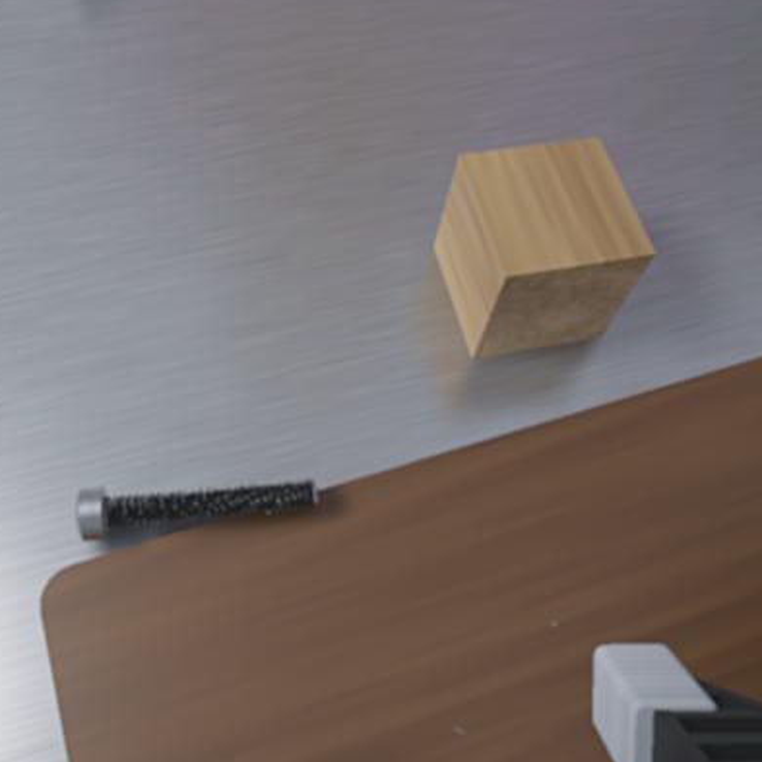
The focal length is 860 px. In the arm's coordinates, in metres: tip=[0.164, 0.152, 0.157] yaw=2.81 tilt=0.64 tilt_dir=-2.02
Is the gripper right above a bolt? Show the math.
Bolt: pixel (183, 505)
Where the gripper would land if it went straight down: (276, 748)
Gap right in the image ≈ -0.023 m
Gap up in the image ≈ 0.049 m
Image right, in the arm's axes = (cos(yaw), sin(yaw)) = (cos(2.81), sin(2.81)) = (-0.946, 0.326)
Image up, in the arm's axes = (-sin(yaw), cos(yaw)) = (-0.326, -0.946)
Move = gap right * image right + gap up * image up = -0.023 * (-0.946, 0.326) + 0.049 * (-0.326, -0.946) = (0.006, -0.054) m
Goal = tip + move = (0.164, 0.152) + (0.006, -0.054) = (0.170, 0.098) m
Distance to move = sqrt(0.006^2 + (-0.054)^2) = 0.054 m
Lined up (within 0.02 m)? 0.054 >= 0.02, so no
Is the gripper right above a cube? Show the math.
Cube: pixel (538, 245)
Where the gripper would land if it went straight down: (276, 748)
Gap right in the image ≈ 0.058 m
Gap up in the image ≈ 0.106 m
Image right, in the arm's axes = (cos(yaw), sin(yaw)) = (cos(2.81), sin(2.81)) = (-0.946, 0.326)
Image up, in the arm's axes = (-sin(yaw), cos(yaw)) = (-0.326, -0.946)
Move = gap right * image right + gap up * image up = 0.058 * (-0.946, 0.326) + 0.106 * (-0.326, -0.946) = (-0.089, -0.081) m
Goal = tip + move = (0.164, 0.152) + (-0.089, -0.081) = (0.075, 0.071) m
Distance to move = sqrt((-0.089)^2 + (-0.081)^2) = 0.120 m
Lined up (within 0.02 m)? 0.120 >= 0.02, so no
